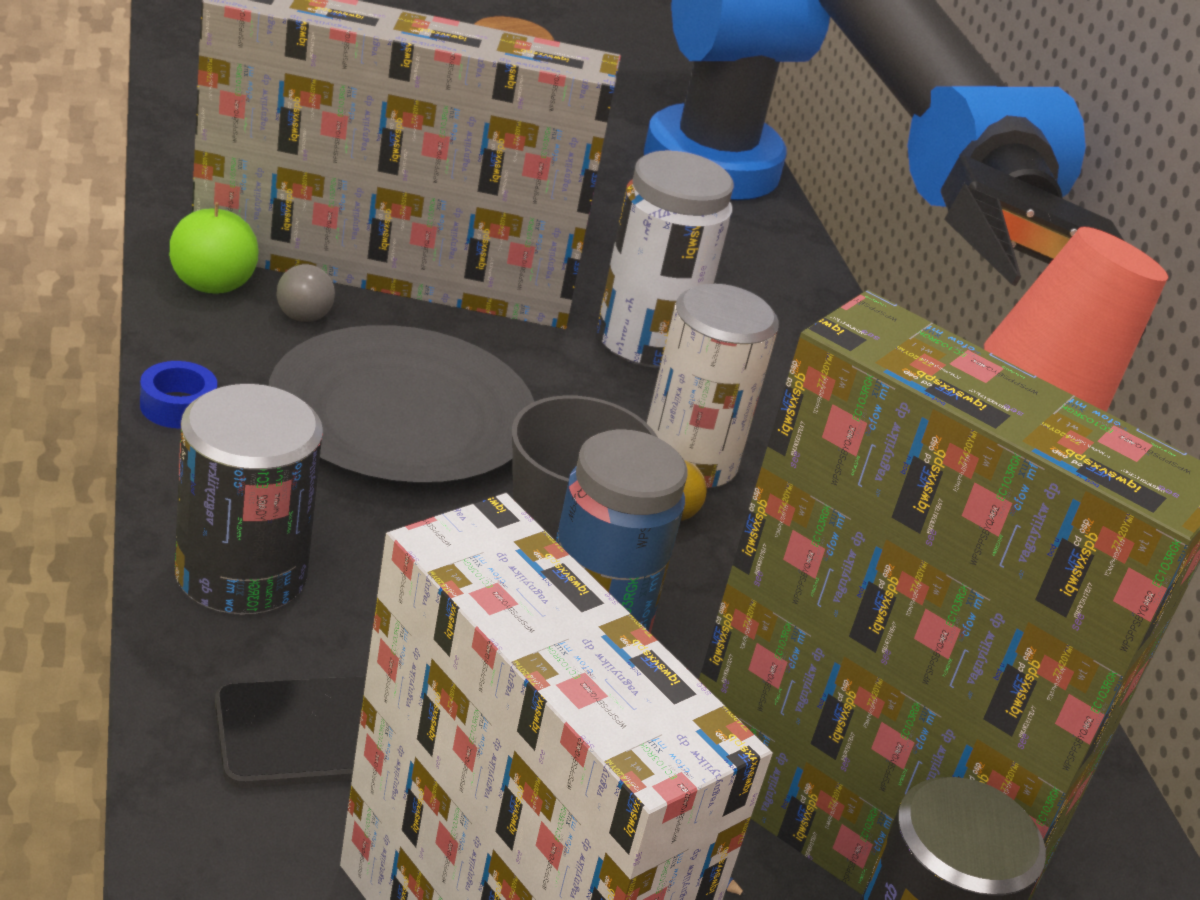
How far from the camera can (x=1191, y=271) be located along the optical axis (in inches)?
48.90

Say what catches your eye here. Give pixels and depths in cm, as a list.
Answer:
- box (403, 149): 117.6 cm

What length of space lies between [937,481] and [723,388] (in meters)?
0.338

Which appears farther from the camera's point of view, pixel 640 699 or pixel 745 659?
pixel 745 659

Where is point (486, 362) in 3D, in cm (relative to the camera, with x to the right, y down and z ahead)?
(-7.7, -6.0, 116.8)

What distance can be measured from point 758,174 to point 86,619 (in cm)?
87.4

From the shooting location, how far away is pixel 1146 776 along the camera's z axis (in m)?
0.976

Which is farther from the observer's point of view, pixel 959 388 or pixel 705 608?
pixel 705 608

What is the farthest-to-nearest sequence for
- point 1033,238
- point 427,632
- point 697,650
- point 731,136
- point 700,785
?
point 731,136
point 1033,238
point 697,650
point 427,632
point 700,785

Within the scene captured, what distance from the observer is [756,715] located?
2.828 ft

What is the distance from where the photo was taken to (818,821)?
0.864 metres

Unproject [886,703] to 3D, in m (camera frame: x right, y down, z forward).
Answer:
(0.135, 0.119, 0.807)

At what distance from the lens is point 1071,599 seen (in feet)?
2.369

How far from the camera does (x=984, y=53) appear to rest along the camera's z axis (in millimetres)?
1553

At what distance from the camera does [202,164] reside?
47.09 inches

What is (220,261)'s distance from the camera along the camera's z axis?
116.9cm

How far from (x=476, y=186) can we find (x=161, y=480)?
0.312 metres

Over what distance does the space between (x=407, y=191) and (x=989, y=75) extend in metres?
0.469
